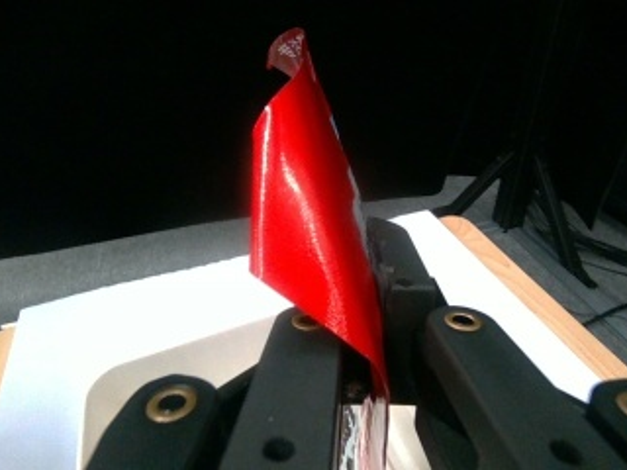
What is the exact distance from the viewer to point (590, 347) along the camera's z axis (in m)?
0.40

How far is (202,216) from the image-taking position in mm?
1384

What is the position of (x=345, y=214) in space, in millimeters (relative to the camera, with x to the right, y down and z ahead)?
(6, -4, 82)

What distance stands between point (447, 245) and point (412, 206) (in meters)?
1.11

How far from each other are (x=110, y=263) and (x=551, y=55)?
5.072ft

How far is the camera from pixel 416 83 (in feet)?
4.12

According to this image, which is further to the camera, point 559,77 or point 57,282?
point 57,282

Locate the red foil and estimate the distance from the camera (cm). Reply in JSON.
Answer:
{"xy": [316, 243], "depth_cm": 7.6}

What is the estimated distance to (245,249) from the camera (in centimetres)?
153.7

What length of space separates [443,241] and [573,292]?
99.1cm

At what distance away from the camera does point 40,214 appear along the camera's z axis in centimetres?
122.9

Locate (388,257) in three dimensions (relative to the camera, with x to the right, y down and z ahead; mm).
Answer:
(16, 5, 88)

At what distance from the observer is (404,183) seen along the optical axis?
1462 millimetres

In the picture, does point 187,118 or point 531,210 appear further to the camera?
point 531,210

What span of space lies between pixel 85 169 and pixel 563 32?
4.460 ft

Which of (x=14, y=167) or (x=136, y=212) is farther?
(x=136, y=212)

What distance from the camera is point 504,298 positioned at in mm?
439

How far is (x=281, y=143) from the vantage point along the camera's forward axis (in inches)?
3.13
